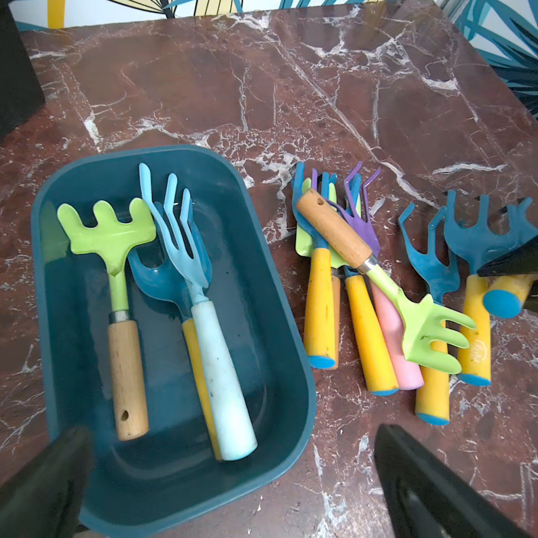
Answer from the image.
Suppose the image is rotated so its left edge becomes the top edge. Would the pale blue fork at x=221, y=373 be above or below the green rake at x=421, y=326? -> Above
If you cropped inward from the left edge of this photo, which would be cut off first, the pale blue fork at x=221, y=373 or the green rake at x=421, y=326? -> The pale blue fork
